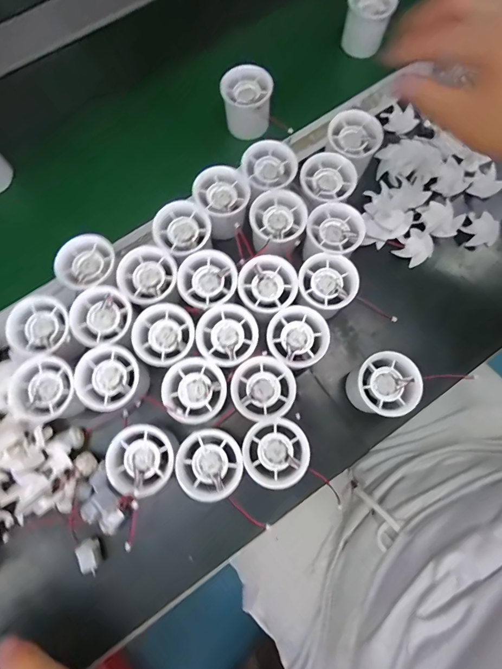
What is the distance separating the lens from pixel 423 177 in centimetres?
41.3

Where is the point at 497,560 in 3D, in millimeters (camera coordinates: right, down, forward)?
(182, 167, 267)

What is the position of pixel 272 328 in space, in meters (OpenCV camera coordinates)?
(0.020, -0.006, 0.339)

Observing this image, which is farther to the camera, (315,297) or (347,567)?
(347,567)

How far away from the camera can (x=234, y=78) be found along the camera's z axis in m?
0.405

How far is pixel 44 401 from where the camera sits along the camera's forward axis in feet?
1.077

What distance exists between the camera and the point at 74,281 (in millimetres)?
350

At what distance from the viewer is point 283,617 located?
434mm

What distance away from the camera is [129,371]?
33.4cm

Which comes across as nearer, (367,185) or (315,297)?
(315,297)

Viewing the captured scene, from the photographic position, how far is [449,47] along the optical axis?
0.812ft

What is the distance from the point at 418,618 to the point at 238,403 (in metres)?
0.214

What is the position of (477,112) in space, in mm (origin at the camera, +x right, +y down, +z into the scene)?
(162, -159, 259)

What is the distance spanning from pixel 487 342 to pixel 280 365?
445mm

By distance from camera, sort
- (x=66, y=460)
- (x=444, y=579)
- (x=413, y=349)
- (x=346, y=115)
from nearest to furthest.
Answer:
1. (x=444, y=579)
2. (x=66, y=460)
3. (x=346, y=115)
4. (x=413, y=349)

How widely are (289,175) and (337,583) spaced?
44.9cm

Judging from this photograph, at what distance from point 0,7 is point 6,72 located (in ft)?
1.174

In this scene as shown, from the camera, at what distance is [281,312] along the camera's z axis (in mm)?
342

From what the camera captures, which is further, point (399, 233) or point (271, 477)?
point (399, 233)

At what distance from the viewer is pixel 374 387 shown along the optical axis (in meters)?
0.329

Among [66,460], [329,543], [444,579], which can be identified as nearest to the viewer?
[444,579]

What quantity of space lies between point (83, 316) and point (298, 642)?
1.455 ft

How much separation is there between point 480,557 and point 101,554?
0.319 m
